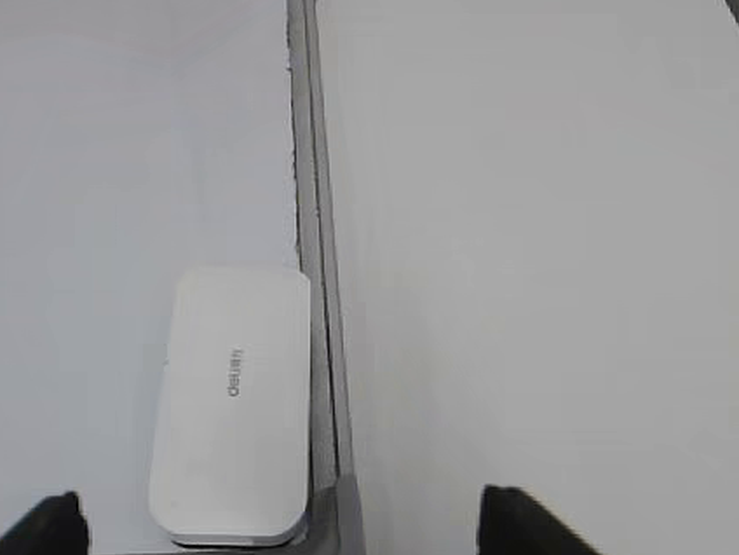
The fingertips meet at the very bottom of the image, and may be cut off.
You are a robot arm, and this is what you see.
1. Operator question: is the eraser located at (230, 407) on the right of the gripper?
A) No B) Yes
A
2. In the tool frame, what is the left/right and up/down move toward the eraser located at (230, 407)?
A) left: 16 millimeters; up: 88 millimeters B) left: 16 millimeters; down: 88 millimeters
B
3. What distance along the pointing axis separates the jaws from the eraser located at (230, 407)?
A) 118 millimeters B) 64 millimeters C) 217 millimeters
C
